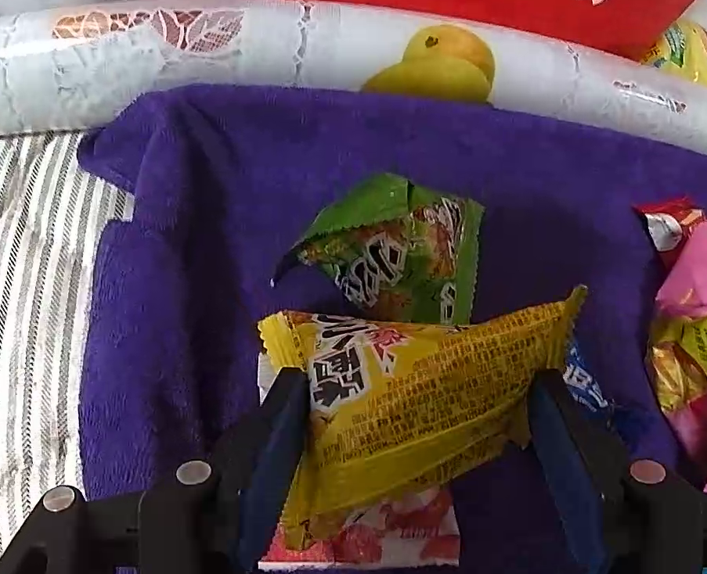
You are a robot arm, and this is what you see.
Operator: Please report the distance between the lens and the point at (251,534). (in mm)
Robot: approximately 72 millimetres
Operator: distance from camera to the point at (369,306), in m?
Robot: approximately 0.160 metres
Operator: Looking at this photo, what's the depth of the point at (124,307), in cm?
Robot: approximately 13.2 centimetres
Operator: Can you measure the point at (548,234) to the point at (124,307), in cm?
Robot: approximately 18.5 centimetres
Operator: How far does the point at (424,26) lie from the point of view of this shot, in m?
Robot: approximately 0.170 metres
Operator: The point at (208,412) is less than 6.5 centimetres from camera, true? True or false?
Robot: false
